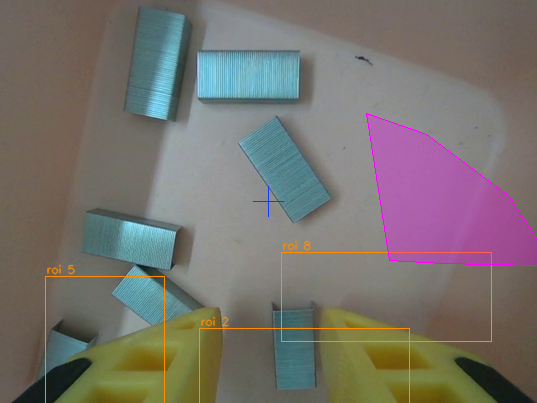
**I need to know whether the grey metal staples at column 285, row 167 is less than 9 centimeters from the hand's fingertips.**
Yes

